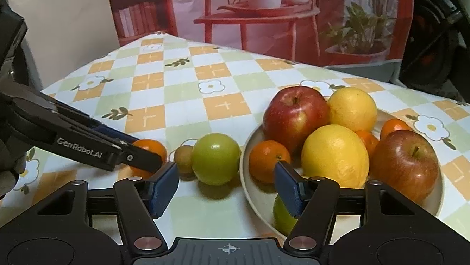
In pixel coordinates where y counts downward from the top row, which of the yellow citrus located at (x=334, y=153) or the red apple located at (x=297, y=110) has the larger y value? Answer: the yellow citrus
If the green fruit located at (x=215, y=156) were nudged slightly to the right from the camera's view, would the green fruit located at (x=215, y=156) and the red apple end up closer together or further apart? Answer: closer together
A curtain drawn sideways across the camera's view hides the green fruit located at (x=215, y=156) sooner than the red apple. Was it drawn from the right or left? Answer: left
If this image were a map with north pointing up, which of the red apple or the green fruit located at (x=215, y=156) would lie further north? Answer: the red apple
